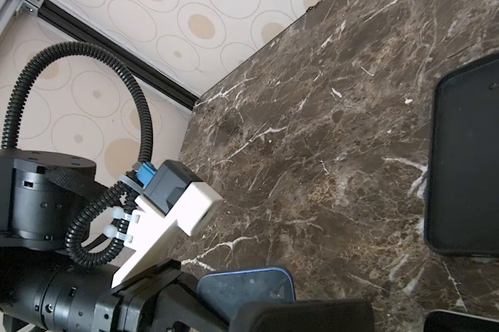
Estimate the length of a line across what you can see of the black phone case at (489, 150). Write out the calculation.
Physical span ≈ 15.1 cm
Endpoints: (489, 55), (489, 255)
Span in pixels = 255 - 55 = 200 px
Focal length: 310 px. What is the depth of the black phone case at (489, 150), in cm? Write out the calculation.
Distance from the camera = focal length · physical span / span in pixels = 310 · 15.1 / 200 = 23.4 cm
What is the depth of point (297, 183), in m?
0.39
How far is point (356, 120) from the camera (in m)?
0.35
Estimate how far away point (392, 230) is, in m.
0.27
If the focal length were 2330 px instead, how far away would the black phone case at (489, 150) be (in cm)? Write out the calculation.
Distance from the camera = focal length · physical span / span in pixels = 2330 · 15.1 / 200 = 175.9 cm
